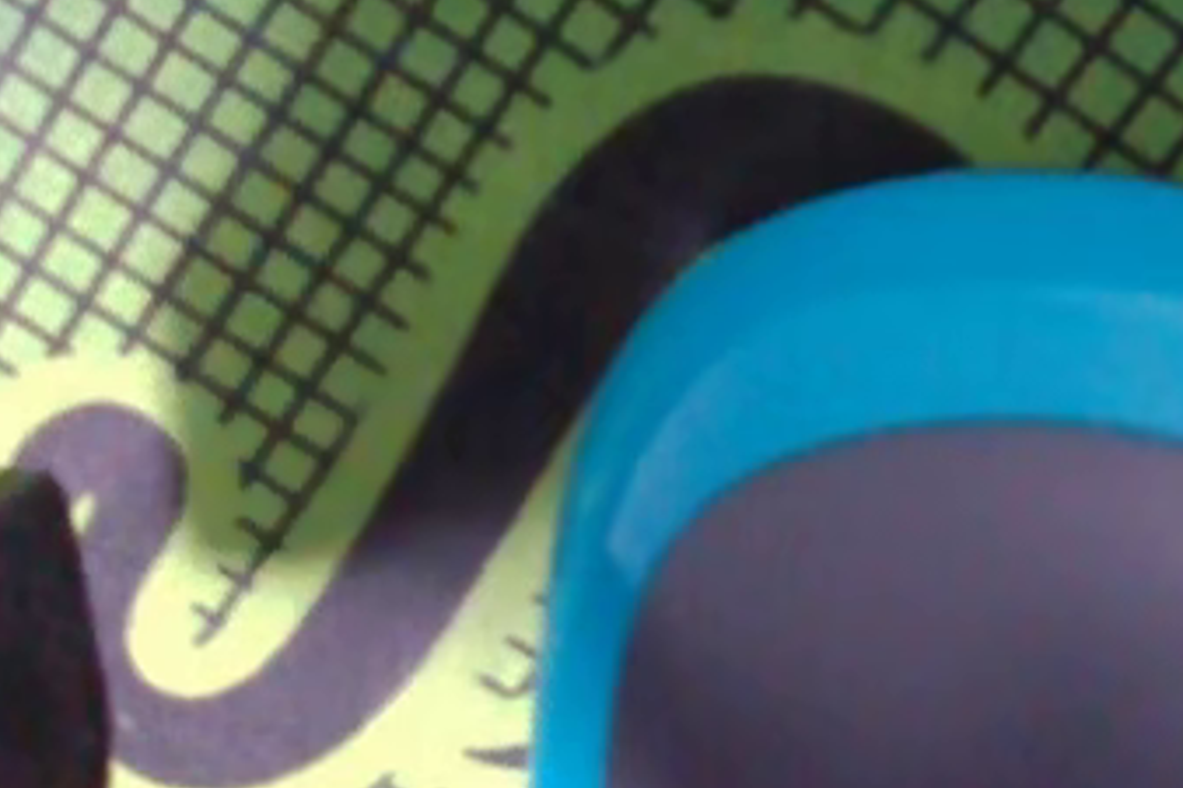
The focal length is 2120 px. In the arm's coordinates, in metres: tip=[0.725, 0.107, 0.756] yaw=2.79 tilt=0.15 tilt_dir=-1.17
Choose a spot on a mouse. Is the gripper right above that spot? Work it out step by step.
Mouse: at (1048, 541)
Spot straight below the gripper: (942, 601)
Error right in the image ≈ 0.006 m
Error up in the image ≈ 0.017 m
Image right, in the arm's axes = (cos(yaw), sin(yaw)) = (cos(2.79), sin(2.79)) = (-0.939, 0.344)
Image up, in the arm's axes = (-sin(yaw), cos(yaw)) = (-0.344, -0.939)
Move = error right × image right + error up × image up = 0.006 × (-0.939, 0.344) + 0.017 × (-0.344, -0.939) = (-0.011, -0.014) m
Target = tip + move = (0.725, 0.107) + (-0.011, -0.014) = (0.714, 0.093) m
Distance to move = √((-0.011)² + (-0.014)²) = 0.018 m
Lined up (within 0.02 m)? 0.018 < 0.02, so yes
